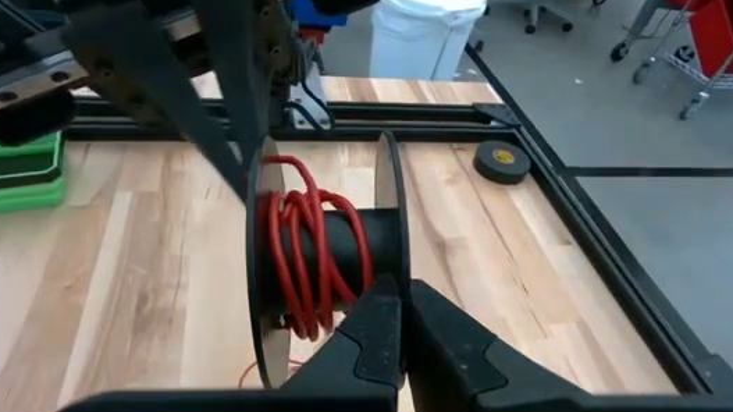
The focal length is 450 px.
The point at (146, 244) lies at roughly 0.453 m from the camera.
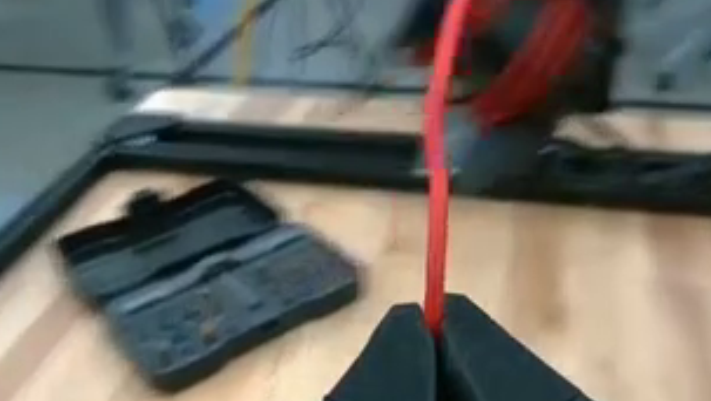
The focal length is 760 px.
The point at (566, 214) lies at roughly 0.597 m from the camera.
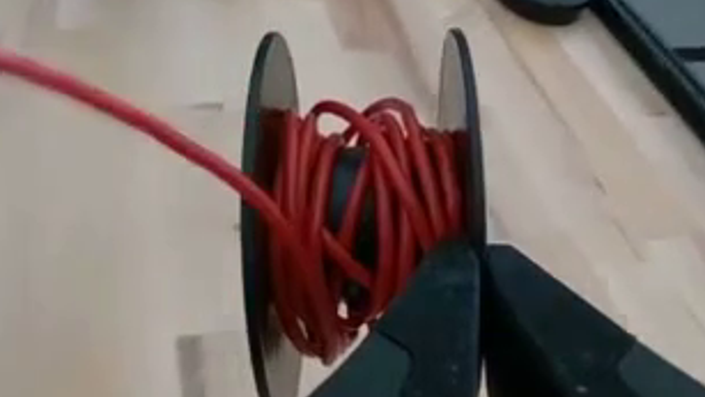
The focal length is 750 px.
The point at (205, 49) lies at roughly 0.477 m from the camera.
